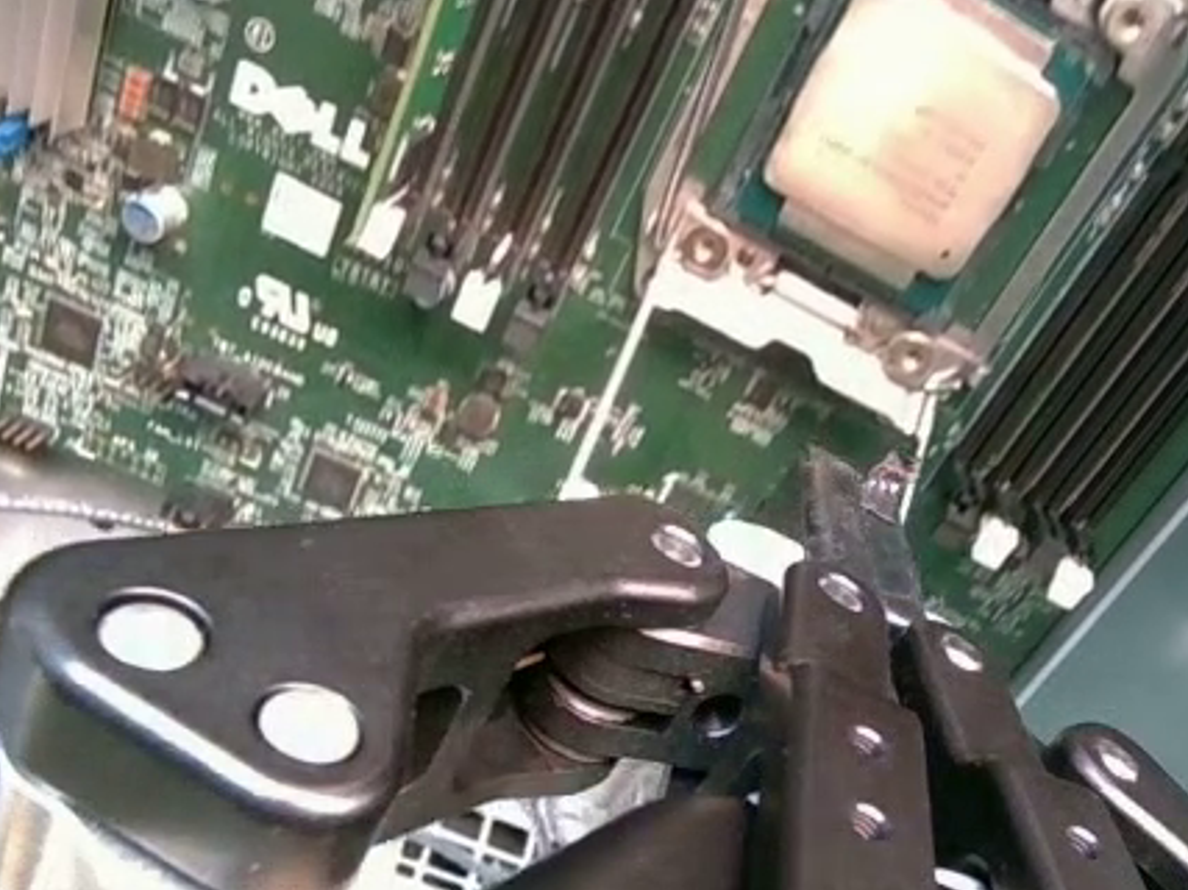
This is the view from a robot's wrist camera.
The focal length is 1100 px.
### What's the distance from my viewpoint to the chip at (925,109)? Reply in plain English.
Somewhere near 193 millimeters.

### open gripper how much for the chip at (925,109)? Reply in plain English.
roughly 43 millimeters

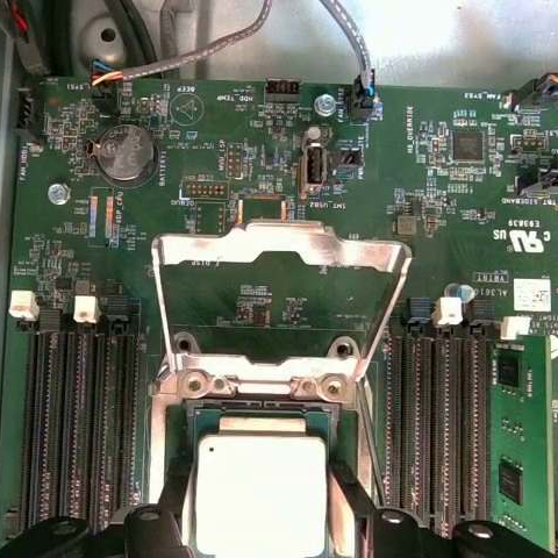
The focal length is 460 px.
### What's the distance from my viewpoint to the chip at (465,142)? Reply in plain English.
Somewhere near 165 millimeters.

